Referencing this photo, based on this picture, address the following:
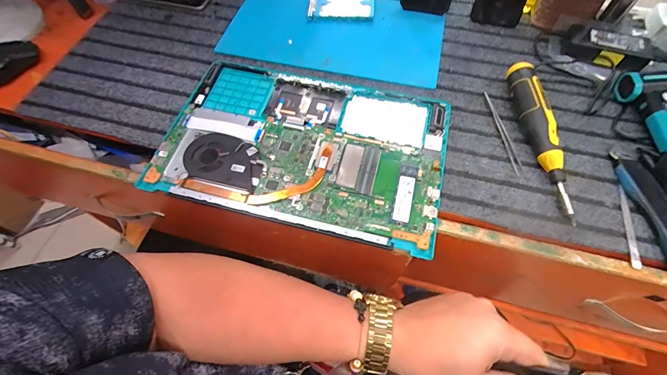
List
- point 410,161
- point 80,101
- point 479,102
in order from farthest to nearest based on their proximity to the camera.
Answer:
point 80,101
point 479,102
point 410,161

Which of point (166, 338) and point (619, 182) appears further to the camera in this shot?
point (619, 182)

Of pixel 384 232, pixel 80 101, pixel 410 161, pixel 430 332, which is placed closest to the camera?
pixel 430 332

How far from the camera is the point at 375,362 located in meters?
0.287

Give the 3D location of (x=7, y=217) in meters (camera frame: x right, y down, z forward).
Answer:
(-1.255, 0.114, 1.267)

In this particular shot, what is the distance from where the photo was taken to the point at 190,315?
290 mm

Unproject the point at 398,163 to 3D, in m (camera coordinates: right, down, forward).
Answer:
(0.082, -0.029, 0.413)

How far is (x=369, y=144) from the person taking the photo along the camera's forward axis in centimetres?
42.8

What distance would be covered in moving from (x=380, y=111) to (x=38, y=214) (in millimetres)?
1475

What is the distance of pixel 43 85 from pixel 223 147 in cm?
37.9

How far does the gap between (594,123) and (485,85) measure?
5.93 inches

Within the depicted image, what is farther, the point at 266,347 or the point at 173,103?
the point at 173,103

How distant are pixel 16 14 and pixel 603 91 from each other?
105.4cm

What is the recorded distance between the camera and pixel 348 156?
416 mm

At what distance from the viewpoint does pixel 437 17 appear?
0.558 metres

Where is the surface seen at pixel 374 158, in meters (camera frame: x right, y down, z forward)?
(0.052, -0.037, 0.418)

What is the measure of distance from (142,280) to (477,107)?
0.453 m

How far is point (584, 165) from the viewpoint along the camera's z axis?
0.417 meters

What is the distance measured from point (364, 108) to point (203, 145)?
0.358 meters

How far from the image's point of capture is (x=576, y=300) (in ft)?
1.507

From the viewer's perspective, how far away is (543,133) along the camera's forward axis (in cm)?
40.7

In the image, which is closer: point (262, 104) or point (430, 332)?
point (430, 332)

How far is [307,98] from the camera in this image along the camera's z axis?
0.475 m
